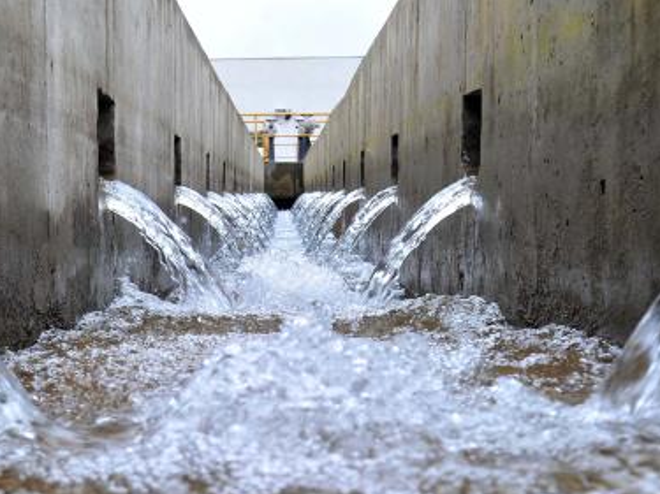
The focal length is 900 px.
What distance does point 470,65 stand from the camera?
5.71 meters

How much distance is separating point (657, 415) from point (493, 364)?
120cm

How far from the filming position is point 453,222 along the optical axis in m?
5.88

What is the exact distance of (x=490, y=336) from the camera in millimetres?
4228

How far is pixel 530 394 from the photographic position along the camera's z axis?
105 inches

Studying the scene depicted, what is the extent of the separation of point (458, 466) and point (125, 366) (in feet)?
6.04

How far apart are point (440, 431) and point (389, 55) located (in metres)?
8.04

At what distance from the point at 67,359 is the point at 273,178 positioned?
29.9 metres

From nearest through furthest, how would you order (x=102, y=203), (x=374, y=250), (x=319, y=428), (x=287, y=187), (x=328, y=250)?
(x=319, y=428) < (x=102, y=203) < (x=374, y=250) < (x=328, y=250) < (x=287, y=187)

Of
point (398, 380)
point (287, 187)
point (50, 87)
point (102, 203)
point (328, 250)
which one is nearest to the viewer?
point (398, 380)

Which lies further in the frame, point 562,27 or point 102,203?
point 102,203

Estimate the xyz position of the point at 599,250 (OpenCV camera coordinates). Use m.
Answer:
(1.08, 0.02, 3.69)

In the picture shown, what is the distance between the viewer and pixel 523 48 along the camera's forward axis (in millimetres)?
4632

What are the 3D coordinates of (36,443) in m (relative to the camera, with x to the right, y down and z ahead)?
(-0.68, 0.45, 2.02)

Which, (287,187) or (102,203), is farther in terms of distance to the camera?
(287,187)

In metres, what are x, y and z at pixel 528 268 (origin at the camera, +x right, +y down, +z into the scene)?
(0.98, 0.11, 4.52)

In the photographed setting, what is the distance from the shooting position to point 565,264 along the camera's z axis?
13.3 feet

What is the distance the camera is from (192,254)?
6.55m

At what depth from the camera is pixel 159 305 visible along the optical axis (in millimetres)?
5706

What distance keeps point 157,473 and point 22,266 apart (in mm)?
2407

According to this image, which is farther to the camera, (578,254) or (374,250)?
(374,250)

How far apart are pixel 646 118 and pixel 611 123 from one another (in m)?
0.31

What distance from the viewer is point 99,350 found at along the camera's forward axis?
12.5 feet
